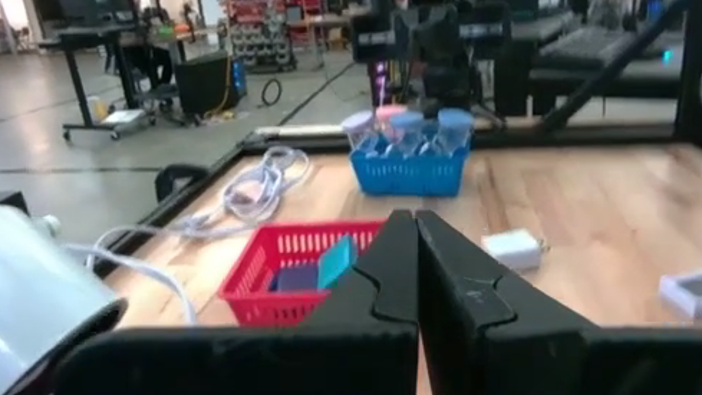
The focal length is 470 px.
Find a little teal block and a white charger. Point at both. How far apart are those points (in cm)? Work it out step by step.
Little teal block: pixel (338, 259), depth ≈ 39.1 cm
White charger: pixel (513, 246), depth ≈ 43.3 cm
Gap in the image plane ≈ 16.0 cm
Depth gap = 43.3 - 39.1 = 4.2 cm
Straight-line distance = √(gap in the image plane² + depth gap²) = √(16.0² + 4.2²) = 16.5 cm
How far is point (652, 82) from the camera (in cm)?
92.4
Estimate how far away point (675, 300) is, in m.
0.368
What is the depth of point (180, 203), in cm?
61.4
